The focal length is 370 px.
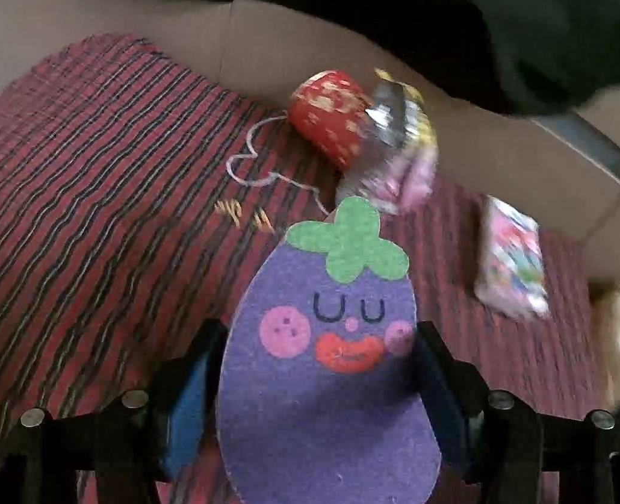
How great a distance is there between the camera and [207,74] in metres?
0.333

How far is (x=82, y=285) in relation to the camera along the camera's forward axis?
18.3cm

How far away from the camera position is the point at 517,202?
1.116 feet

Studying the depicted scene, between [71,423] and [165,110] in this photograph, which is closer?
[71,423]

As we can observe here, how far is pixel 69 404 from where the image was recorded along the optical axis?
0.143 metres

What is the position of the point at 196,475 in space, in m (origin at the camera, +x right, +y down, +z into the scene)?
(-0.052, 0.104, 0.143)

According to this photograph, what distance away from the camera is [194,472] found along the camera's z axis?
0.143 meters

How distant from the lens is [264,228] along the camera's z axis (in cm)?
24.7

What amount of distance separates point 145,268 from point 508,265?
253 millimetres

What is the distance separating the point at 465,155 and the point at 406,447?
295 millimetres

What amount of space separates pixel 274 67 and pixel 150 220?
18.9 cm

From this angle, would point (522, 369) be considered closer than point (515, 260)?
Yes

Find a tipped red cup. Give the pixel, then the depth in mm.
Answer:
[328, 117], 258 mm

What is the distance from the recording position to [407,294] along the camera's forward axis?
116 millimetres

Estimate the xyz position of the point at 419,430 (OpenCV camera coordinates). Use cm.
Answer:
(3.4, 5.6, 10.2)

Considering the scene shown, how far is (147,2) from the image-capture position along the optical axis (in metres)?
0.282

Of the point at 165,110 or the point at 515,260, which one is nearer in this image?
the point at 515,260

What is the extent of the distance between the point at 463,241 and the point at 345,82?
162 millimetres
